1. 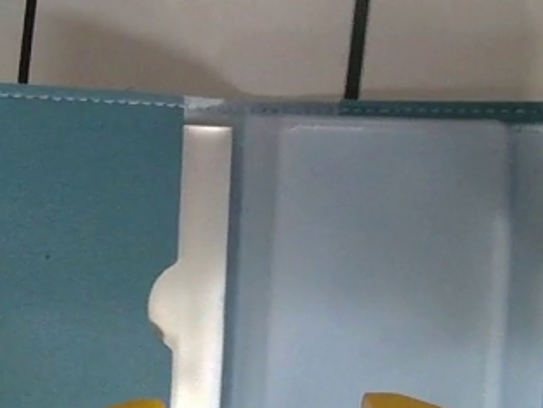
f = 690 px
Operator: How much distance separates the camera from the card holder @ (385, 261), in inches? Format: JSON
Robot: {"value_in": 6.4}
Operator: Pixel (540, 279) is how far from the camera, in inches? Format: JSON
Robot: {"value_in": 6.0}
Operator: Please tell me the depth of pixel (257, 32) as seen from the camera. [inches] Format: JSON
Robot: {"value_in": 7.0}
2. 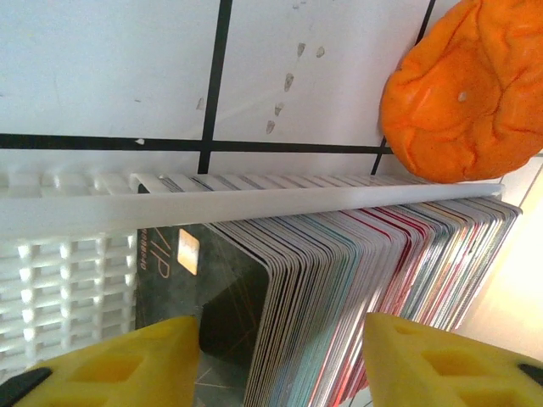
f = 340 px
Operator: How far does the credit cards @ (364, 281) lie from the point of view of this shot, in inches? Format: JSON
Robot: {"value_in": 4.0}
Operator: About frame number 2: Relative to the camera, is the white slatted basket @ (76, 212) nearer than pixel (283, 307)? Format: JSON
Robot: {"value": true}
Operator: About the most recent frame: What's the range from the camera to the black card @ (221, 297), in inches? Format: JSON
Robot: {"value_in": 3.2}
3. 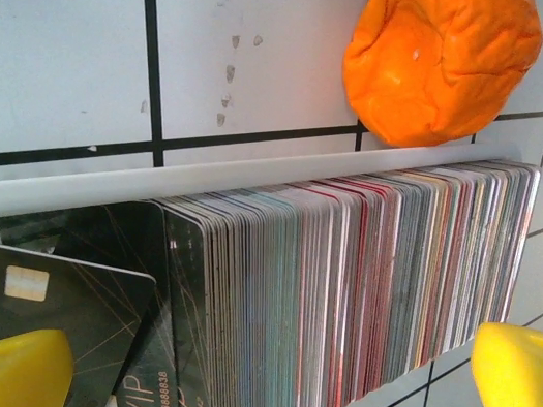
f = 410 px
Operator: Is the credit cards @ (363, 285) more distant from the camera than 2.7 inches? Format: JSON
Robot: {"value": true}
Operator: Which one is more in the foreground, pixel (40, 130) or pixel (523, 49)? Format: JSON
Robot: {"value": "pixel (40, 130)"}
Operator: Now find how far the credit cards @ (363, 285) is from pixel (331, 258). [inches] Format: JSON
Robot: {"value_in": 0.8}
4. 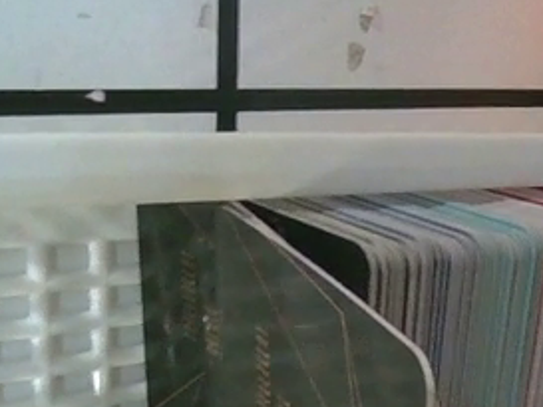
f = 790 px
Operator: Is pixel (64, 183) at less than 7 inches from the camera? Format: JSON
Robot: {"value": true}
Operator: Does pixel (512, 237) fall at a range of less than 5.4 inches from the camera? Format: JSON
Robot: {"value": true}
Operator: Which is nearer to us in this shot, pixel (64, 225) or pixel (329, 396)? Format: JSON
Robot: {"value": "pixel (329, 396)"}
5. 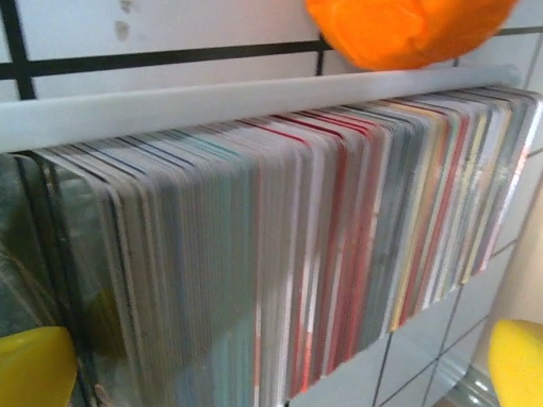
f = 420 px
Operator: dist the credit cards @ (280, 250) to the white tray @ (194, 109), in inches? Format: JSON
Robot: {"value_in": 1.4}
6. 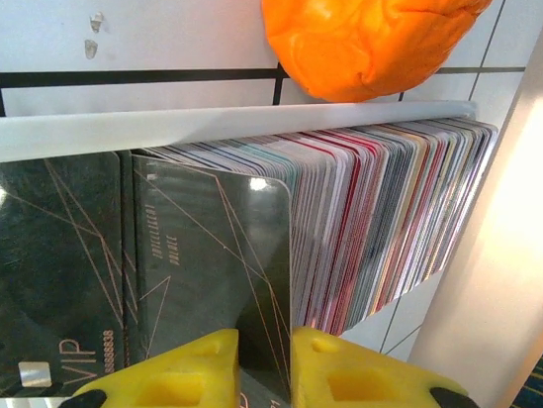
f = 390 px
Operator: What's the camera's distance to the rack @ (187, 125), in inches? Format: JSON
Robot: {"value_in": 3.6}
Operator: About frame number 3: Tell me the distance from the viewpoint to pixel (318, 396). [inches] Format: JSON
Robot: {"value_in": 5.6}
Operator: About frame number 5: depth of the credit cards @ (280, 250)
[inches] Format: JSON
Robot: {"value_in": 3.8}
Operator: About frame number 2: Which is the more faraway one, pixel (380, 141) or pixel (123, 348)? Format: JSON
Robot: {"value": "pixel (380, 141)"}
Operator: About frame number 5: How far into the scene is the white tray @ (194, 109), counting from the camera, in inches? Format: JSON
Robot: {"value_in": 3.4}
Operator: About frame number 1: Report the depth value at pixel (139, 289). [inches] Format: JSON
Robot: {"value_in": 6.4}
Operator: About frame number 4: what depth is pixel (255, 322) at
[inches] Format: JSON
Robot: {"value_in": 3.9}
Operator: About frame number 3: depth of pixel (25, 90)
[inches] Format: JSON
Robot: {"value_in": 4.6}
